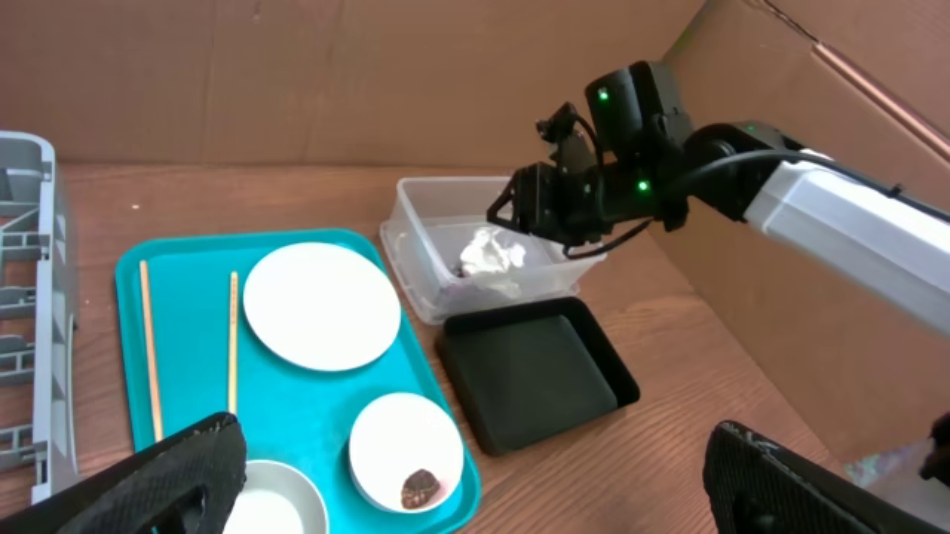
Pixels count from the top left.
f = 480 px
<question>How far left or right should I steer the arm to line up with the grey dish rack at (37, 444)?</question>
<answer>left 29.3 cm</answer>
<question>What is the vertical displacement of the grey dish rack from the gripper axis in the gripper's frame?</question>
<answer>down 17.5 cm</answer>
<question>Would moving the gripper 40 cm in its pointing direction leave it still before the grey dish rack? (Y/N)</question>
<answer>N</answer>
